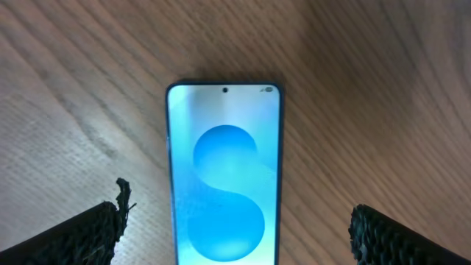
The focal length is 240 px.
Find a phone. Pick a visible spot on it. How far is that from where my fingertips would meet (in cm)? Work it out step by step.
Where the fingertips would meet: at (235, 217), depth ≈ 9.5 cm
Phone: at (224, 121), depth ≈ 15.7 cm
Ahead = object depth − fingertip depth = 15.7 − 9.5 = 6.2 cm
Right of the fingertips ≈ -0.7 cm
Down from the fingertips ≈ -4.1 cm
Straight-line distance = √(ahead² + right² + down²) = √(6.2² + (-0.7)² + (-4.1)²) = 7.5 cm
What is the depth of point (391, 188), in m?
0.196
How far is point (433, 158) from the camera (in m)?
0.196
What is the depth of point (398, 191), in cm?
19.7
